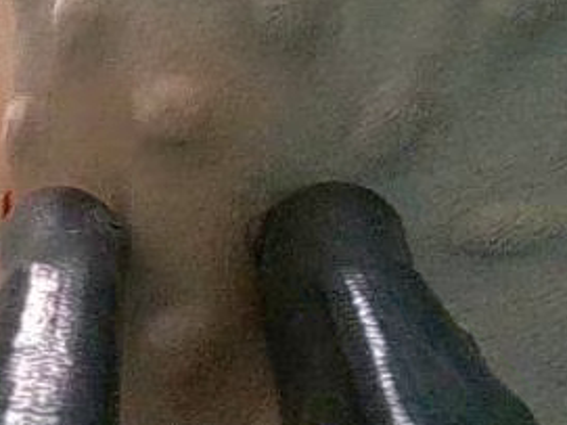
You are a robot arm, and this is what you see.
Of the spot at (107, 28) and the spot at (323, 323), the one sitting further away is the spot at (107, 28).
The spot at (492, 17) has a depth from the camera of 4 inches.
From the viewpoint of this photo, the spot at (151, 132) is 4 inches away.
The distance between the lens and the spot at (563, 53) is 4 inches.
